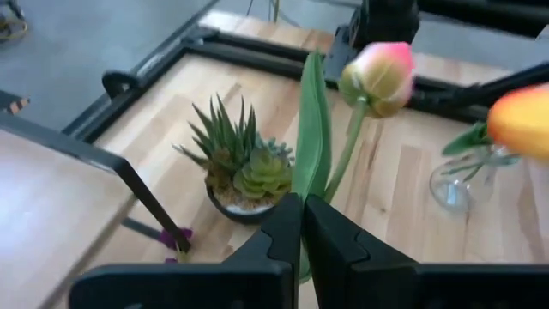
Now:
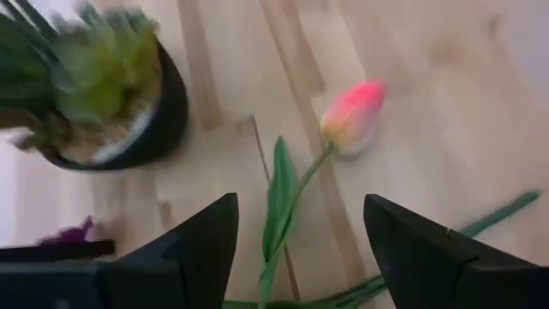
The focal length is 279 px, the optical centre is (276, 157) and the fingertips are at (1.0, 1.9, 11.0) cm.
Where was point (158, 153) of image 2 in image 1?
[250, 223]
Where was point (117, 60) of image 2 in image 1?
[274, 178]
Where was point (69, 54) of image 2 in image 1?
[255, 161]
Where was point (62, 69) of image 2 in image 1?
[249, 165]
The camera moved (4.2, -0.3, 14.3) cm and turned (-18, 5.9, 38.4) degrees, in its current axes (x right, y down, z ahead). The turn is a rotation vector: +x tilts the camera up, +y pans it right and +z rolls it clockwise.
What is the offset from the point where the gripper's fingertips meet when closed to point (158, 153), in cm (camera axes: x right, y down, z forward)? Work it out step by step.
Match in image 1: (250, 223)
Lens distortion: small
With the camera's turn undone = (250, 223) rotated by (18, -5.9, -38.4) degrees = (242, 152)
Disparity in x = 242 - 158 = 84 px
Pixels from centre = 242 - 276 = -34 px
Depth = (focal length * move right - pixels from centre * move ahead) / disparity = (279 * 4.2 - (-34) * 14.3) / 84 = (1171.8 - (-486.2)) / 84 = 1658 / 84 = 19.7 cm
Right of the camera = (x - centre x) * depth / focal length = (158 - 276) * 19.7 / 279 = -8.3 cm
Down from the camera = (y - centre y) * depth / focal length = (153 - 157) * 19.7 / 279 = -0.3 cm
Offset = (right, down, depth) - fingertips = (-8.3, -0.3, 19.7) - (1.0, 1.9, 11.0) = (-9.3, -2.2, 8.7) cm
Between the fingers? no
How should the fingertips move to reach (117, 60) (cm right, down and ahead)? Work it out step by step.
Match in image 1: (274, 178)
Lens distortion: small
With the camera's turn undone = (274, 178) rotated by (18, -5.9, -38.4) degrees = (232, 102)
Disparity in x = 232 - 117 = 115 px
Pixels from centre = 232 - 276 = -44 px
Depth = (focal length * move right - pixels from centre * move ahead) / disparity = (279 * 4.2 - (-44) * 14.3) / 115 = (1171.8 - (-629.2)) / 115 = 1801 / 115 = 15.7 cm
Right of the camera: about -9.1 cm
Down from the camera: about -5.5 cm
Offset = (right, down, depth) - fingertips = (-9.1, -5.5, 15.7) - (1.0, 1.9, 11.0) = (-10.1, -7.4, 4.7) cm
Between the fingers? no
